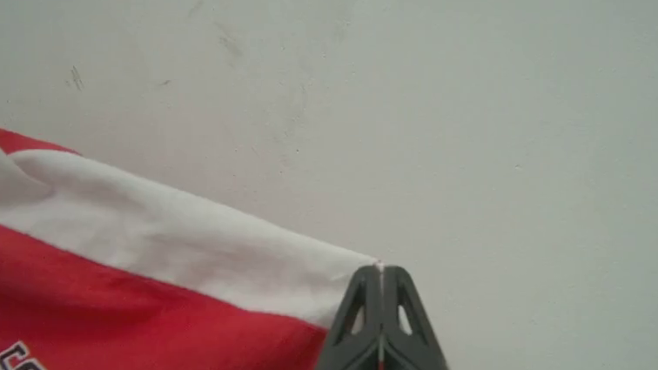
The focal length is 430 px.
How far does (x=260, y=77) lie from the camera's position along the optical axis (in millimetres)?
252

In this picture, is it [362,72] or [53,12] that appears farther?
[53,12]

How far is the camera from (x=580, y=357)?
0.654ft

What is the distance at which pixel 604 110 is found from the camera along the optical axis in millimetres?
195

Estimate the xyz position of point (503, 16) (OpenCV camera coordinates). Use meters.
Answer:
(0.085, -0.082, 0.208)

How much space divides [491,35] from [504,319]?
0.477ft

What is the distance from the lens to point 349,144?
0.237m

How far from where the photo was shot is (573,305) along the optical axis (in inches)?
7.92

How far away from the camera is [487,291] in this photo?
0.702ft

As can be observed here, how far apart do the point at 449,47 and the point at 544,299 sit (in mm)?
139

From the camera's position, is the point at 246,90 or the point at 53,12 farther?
the point at 53,12

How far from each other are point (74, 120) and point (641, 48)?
320 millimetres

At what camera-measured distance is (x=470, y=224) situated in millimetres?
217

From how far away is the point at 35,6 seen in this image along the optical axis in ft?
0.979

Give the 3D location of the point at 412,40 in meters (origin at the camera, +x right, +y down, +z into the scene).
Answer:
(0.044, -0.075, 0.226)

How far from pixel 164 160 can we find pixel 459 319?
194 mm

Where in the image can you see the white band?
[177,244]

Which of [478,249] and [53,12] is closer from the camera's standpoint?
[478,249]
